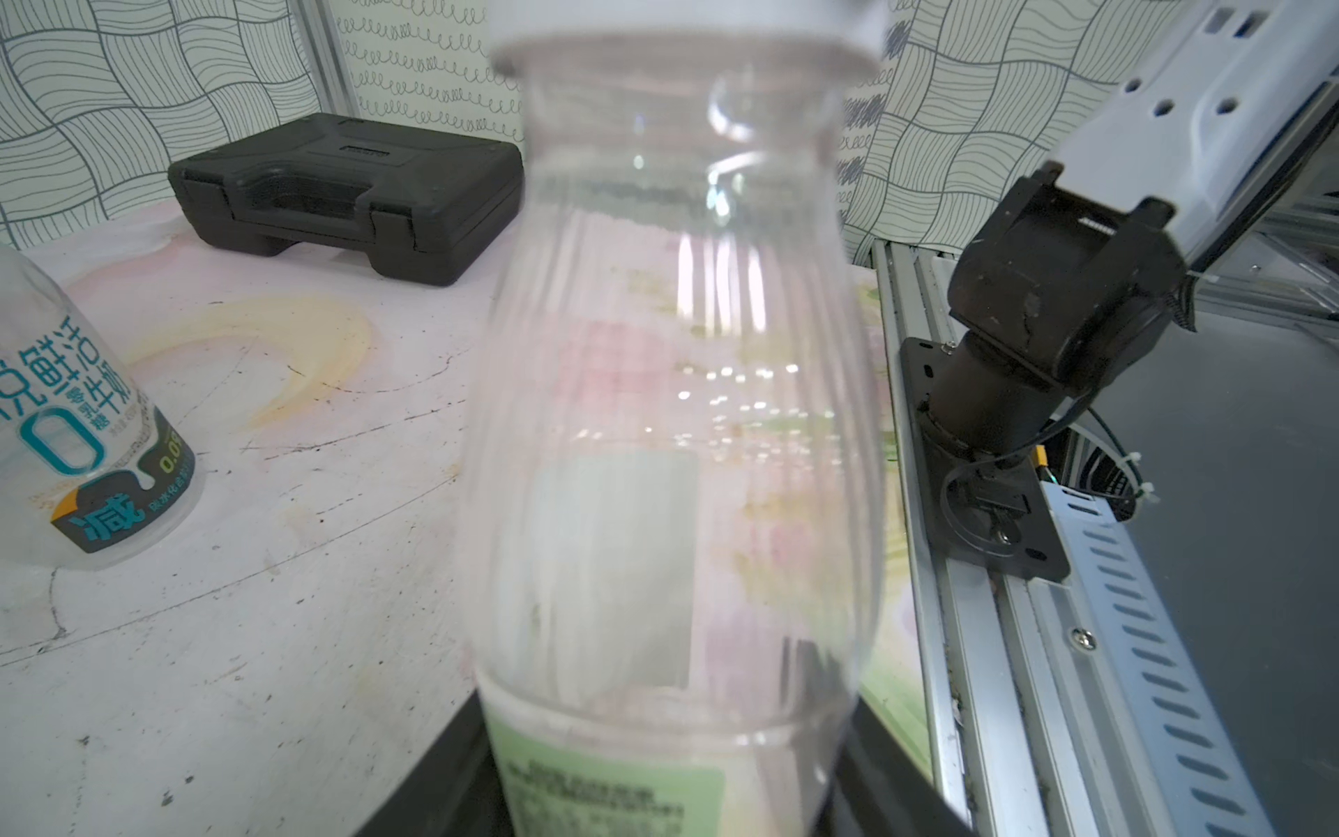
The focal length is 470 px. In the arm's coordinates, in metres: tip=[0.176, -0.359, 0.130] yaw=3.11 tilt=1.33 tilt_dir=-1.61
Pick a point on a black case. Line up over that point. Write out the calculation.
Black case: at (411, 196)
Spot straight below the gripper: (648, 816)
Offset right in the image: about -0.198 m
Offset up in the image: about 0.352 m
Image right, in the arm's axes = (cos(yaw), sin(yaw)) = (cos(3.11), sin(3.11)) = (-1.000, 0.032)
Image up, in the arm's axes = (-sin(yaw), cos(yaw)) = (-0.032, -1.000)
Move = offset right * image right + offset up * image up = -0.198 * (-1.000, 0.032) + 0.352 * (-0.032, -1.000) = (0.187, -0.358) m
Target = tip + move = (0.176, -0.359) + (0.187, -0.358) = (0.363, -0.717) m
Distance to move = sqrt(0.187^2 + (-0.358)^2) = 0.404 m
Already lined up (within 0.02 m)? 0.404 >= 0.02, so no
